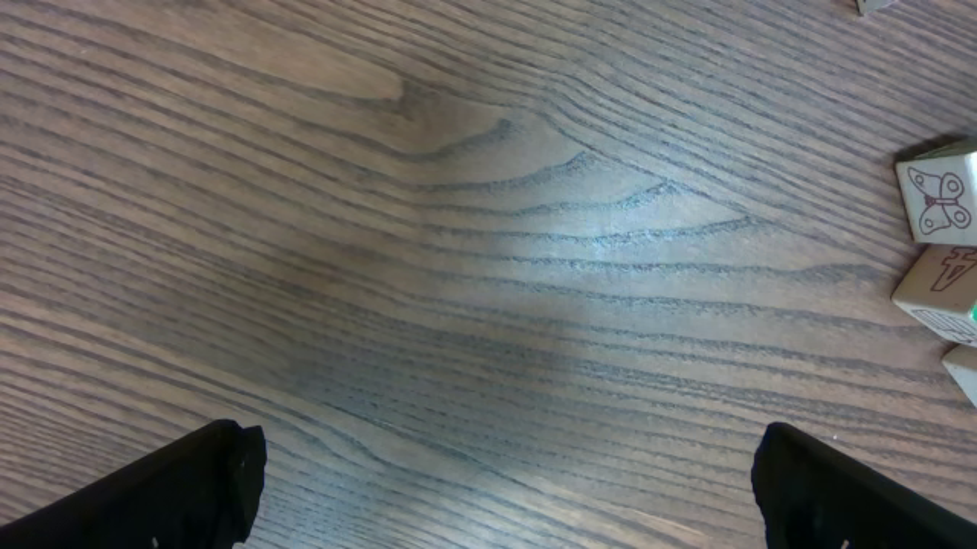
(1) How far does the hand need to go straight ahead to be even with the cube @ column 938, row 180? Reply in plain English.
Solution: In the gripper's forward direction, the gap from the tips to the cube @ column 938, row 180 measures 90 mm.
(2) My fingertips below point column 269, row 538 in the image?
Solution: No.
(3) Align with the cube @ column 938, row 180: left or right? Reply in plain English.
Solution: The lateral correction needed for the cube @ column 938, row 180 is to the right.
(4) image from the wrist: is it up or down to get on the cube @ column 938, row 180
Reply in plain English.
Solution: As shown by the wrist cam, the gripper reaches the cube @ column 938, row 180 in aim by moving up.
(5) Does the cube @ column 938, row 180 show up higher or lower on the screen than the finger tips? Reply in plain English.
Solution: In the picture, the cube @ column 938, row 180 appears higher than the finger tips.
